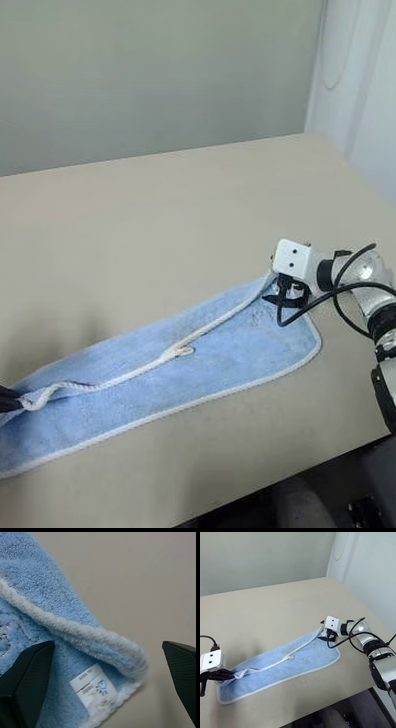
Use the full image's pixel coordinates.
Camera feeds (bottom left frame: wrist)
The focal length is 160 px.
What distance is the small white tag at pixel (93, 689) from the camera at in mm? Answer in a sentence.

The distance between the camera and the small white tag at pixel (93, 689) comes out to 102 mm.

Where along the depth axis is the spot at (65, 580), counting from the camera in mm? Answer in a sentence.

From where the picture was taken, the spot at (65, 580) is about 119 mm away.

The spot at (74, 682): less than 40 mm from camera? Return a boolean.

False

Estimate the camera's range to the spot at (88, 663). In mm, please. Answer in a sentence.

Looking through the camera, the spot at (88, 663) is about 105 mm away.

